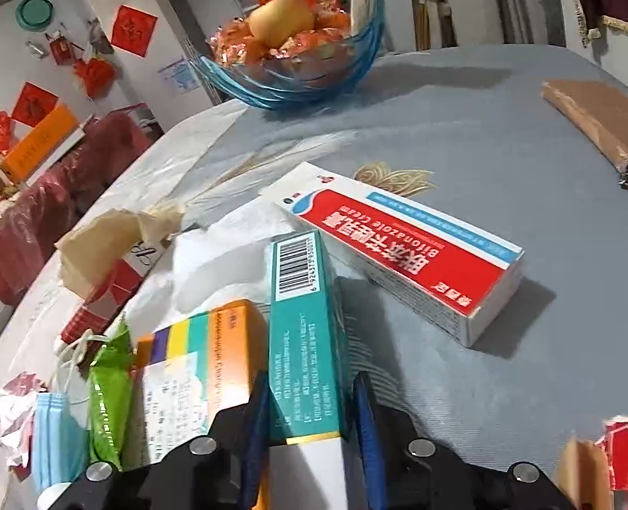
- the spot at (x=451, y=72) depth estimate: 37.0 cm
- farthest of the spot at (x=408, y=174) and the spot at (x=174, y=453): the spot at (x=408, y=174)
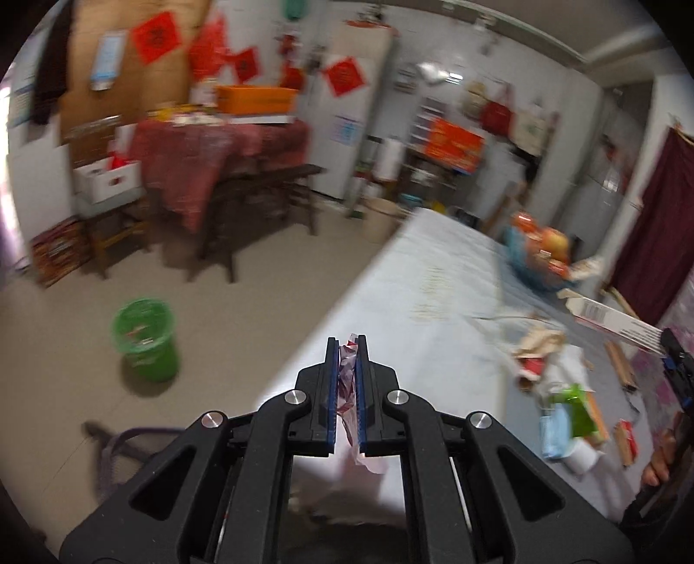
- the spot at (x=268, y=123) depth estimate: 121.1 cm
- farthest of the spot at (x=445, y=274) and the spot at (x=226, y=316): the spot at (x=226, y=316)
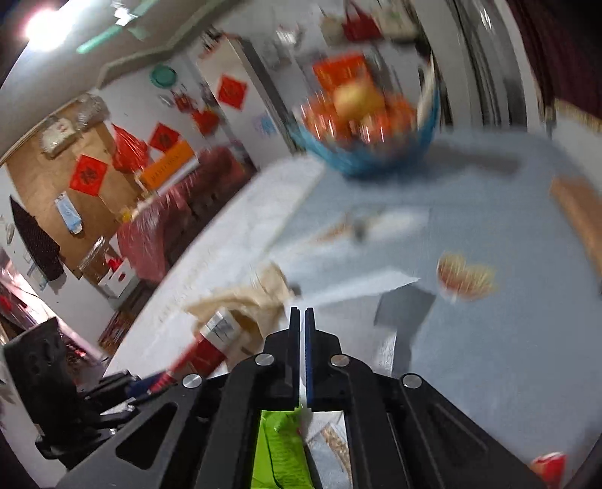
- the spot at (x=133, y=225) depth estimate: 122.1 cm
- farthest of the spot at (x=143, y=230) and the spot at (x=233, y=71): the spot at (x=233, y=71)
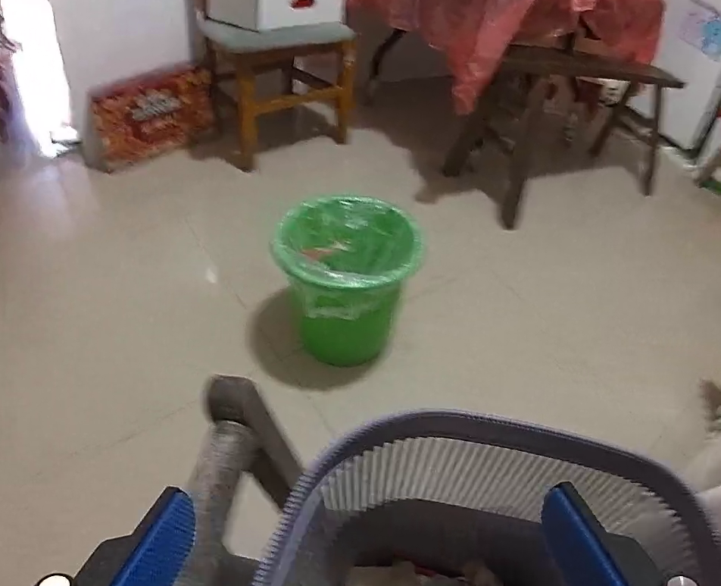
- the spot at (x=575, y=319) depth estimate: 104.2 cm
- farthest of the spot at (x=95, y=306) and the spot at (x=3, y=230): the spot at (x=3, y=230)
